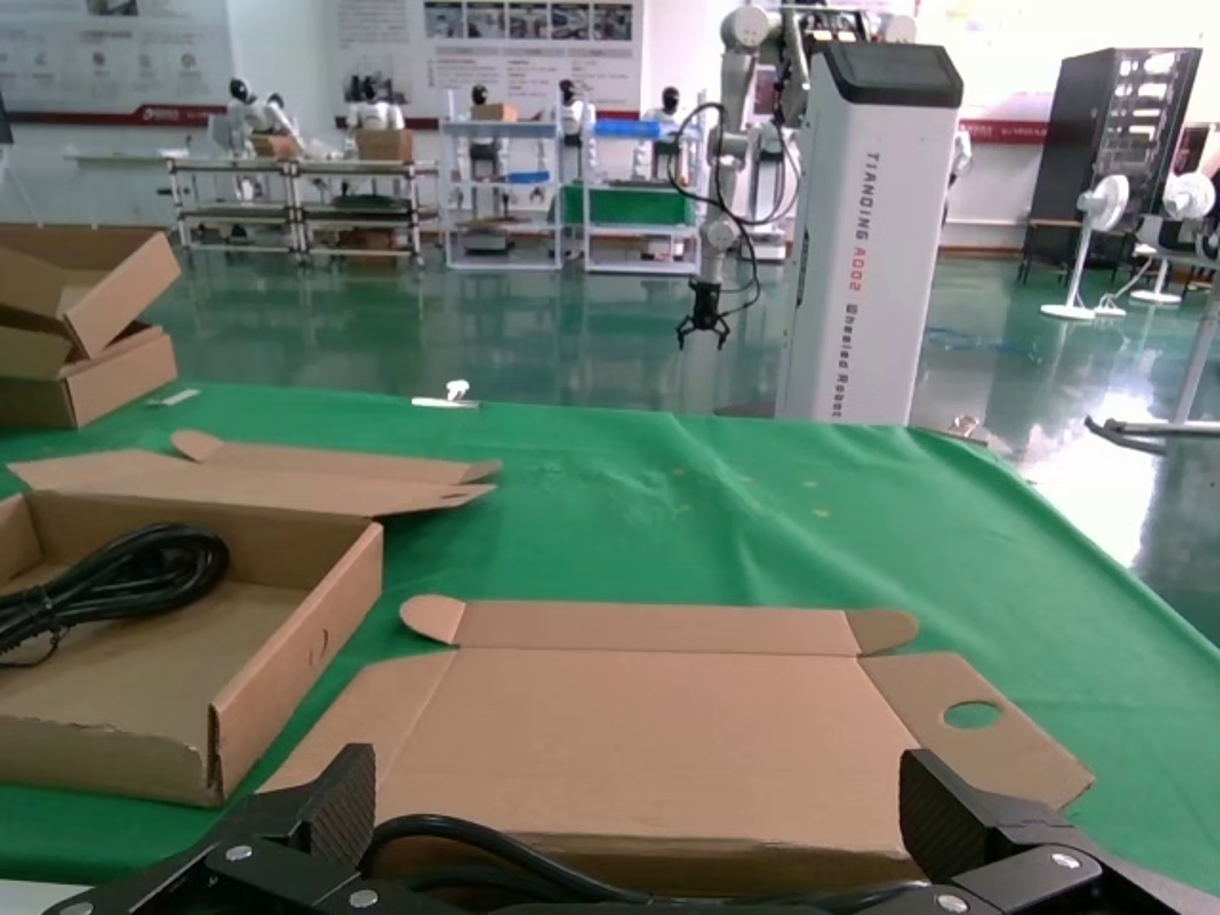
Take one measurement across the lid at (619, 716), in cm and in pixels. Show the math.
True size ≈ 34.3 cm
Endpoints: (336, 700), (1057, 742)
Size in the image = √((1057 - 336)² + (742 - 700)²) = 722 px
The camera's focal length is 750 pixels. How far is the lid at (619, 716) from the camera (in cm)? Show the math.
Depth = focal length · true size / size in the image = 750 · 34.3 / 722 = 35.6 cm
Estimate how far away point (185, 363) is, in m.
3.337
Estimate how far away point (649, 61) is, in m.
5.417
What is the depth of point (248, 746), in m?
0.323
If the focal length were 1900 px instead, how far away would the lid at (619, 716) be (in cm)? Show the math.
Depth = focal length · true size / size in the image = 1900 · 34.3 / 722 = 90.3 cm
